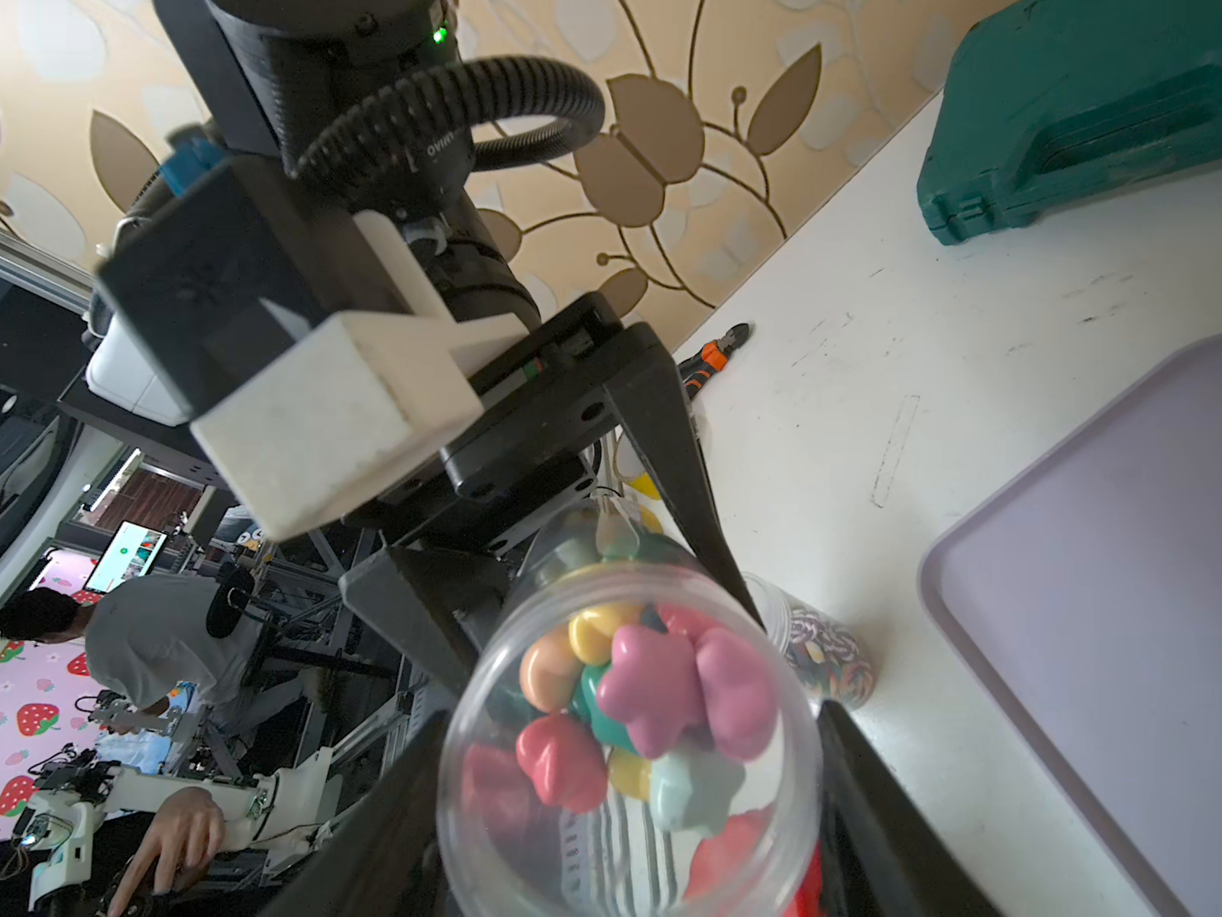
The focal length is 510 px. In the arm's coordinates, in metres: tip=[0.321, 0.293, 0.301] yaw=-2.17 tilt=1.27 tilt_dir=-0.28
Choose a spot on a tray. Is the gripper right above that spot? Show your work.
Tray: pixel (1181, 596)
Where the gripper would land: (619, 741)
Offset right in the image ≈ 0.097 m
Offset up in the image ≈ 0.085 m
Image right, in the arm's axes = (cos(yaw), sin(yaw)) = (cos(-2.17), sin(-2.17)) = (-0.564, -0.826)
Image up, in the arm's axes = (-sin(yaw), cos(yaw)) = (0.826, -0.564)
Move = offset right × image right + offset up × image up = 0.097 × (-0.564, -0.826) + 0.085 × (0.826, -0.564) = (0.016, -0.128) m
New position = tip + move = (0.321, 0.293) + (0.016, -0.128) = (0.337, 0.165) m
Distance to move = √(0.016² + (-0.128)²) = 0.129 m
Lined up (within 0.02 m)? 0.129 ≥ 0.02, so no
